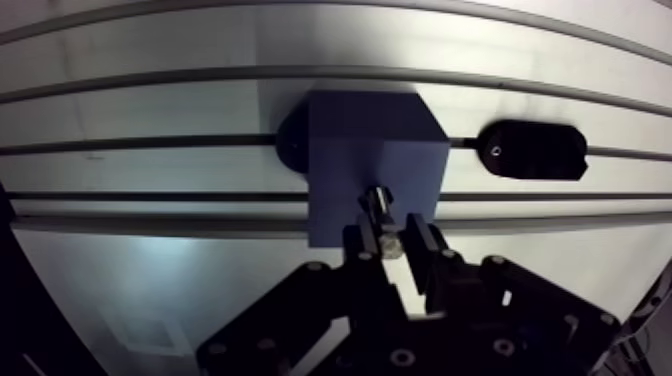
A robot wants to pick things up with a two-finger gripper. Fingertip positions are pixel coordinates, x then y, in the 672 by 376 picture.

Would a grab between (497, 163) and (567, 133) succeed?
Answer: No

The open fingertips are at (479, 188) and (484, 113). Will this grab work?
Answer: No

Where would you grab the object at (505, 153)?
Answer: [[535, 182], [547, 109]]

